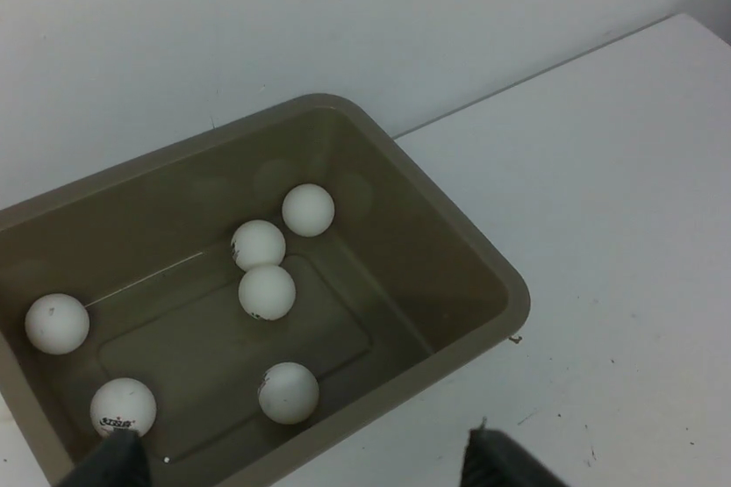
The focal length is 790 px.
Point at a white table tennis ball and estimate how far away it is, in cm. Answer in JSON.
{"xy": [268, 293], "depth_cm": 54.1}
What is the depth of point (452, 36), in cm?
63.3
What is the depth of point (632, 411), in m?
0.566
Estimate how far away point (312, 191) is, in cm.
59.2
